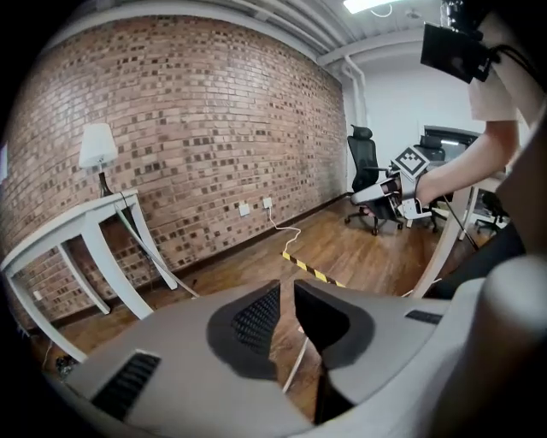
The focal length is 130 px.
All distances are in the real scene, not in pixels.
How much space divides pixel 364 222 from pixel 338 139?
4.784 feet

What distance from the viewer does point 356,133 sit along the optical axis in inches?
45.82

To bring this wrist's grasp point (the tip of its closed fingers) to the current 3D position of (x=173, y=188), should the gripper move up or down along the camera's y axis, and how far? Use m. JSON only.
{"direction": "up", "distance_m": 0.233}

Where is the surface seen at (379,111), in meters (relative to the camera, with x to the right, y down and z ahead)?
(1.586, -1.677, 1.411)

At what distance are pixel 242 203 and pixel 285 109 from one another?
1065 mm

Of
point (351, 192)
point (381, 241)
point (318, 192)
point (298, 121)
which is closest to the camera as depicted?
point (381, 241)

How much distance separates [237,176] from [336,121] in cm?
191.3

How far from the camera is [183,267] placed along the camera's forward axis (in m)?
0.829

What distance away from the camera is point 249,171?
41.39 inches

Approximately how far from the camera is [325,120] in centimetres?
154.7

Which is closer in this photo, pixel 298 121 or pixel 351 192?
pixel 298 121

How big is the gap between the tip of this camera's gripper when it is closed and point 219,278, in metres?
0.960

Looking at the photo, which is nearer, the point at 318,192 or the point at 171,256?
the point at 171,256

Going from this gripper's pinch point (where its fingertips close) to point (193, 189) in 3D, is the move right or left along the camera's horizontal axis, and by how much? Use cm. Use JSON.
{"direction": "left", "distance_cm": 61.6}

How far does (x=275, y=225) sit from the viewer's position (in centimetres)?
138.2

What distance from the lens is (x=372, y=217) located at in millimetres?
1446

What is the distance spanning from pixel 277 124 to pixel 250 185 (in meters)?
0.661

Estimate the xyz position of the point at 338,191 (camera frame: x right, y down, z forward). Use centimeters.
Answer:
(106.7, -44.7, 221.4)

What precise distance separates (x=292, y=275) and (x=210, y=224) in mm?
722

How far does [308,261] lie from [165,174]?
1.177 meters

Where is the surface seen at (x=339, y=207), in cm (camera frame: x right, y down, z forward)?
(93.1, -12.9, 191.7)

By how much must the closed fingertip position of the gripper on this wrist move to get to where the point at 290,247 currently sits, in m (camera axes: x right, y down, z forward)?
(0.081, 0.236, 1.031)

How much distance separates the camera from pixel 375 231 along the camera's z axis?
109.1 centimetres

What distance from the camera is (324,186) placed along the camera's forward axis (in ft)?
6.085

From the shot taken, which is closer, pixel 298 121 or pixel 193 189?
pixel 193 189

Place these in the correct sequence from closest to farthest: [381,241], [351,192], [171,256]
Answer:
[171,256]
[381,241]
[351,192]

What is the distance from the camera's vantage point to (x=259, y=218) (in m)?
1.226
